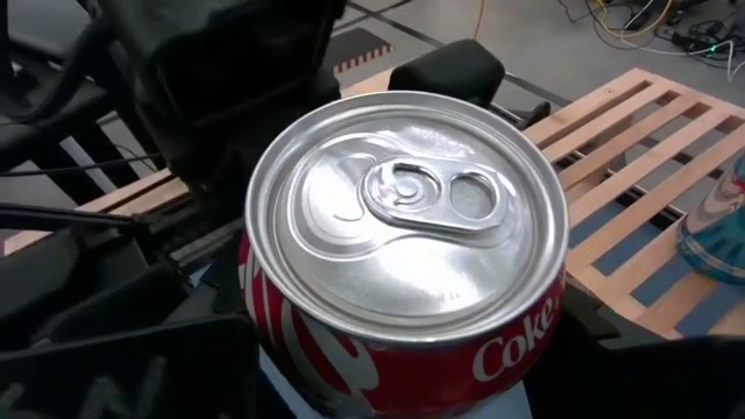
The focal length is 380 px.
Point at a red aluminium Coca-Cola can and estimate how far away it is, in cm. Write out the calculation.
Location: (404, 246)
Edge pixels: (241, 254), (566, 254)
Size in pixels = 566 - 241 = 325 px
True size: about 6.3 cm
Depth = focal length * true size / size in pixels = 380 * 6.3 / 325 = 7.4 cm
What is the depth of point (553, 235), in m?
0.07
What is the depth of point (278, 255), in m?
0.07
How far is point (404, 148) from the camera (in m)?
0.08
